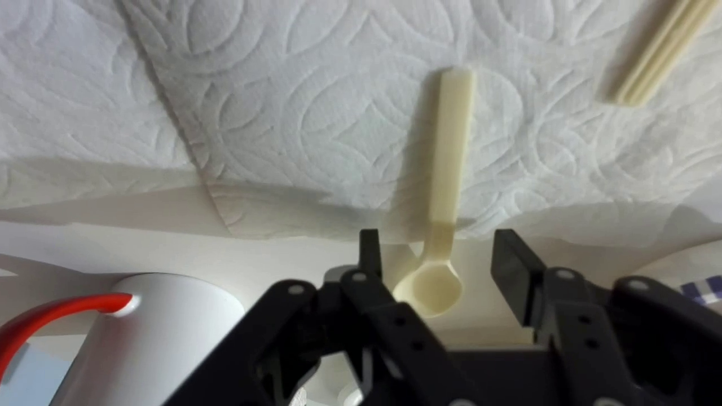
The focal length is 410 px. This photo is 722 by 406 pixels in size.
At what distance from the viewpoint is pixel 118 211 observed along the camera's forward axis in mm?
175

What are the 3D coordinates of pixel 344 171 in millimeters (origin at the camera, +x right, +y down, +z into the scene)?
(-7, -13, 153)

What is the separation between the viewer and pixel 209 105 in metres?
0.130

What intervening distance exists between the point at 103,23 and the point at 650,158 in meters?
0.178

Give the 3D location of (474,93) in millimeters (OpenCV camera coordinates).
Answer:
(34, -34, 125)

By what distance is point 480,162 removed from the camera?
0.487ft

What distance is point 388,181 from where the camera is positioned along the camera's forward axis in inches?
6.17

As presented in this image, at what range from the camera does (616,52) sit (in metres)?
0.114

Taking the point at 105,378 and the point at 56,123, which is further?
the point at 105,378

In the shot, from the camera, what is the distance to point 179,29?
11.2 cm

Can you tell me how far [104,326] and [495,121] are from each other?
0.641ft

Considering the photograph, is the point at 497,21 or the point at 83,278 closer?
the point at 497,21

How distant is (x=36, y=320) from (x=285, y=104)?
13.0 centimetres

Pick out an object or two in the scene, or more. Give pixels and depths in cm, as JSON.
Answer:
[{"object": "white mug", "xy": [164, 338], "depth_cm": 19.6}, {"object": "pale yellow spoon", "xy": [448, 158], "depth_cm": 14.3}]

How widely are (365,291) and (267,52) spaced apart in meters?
0.073

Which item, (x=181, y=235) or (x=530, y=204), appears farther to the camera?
(x=181, y=235)

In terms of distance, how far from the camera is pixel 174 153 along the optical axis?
0.148 meters

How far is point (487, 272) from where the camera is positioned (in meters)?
0.211
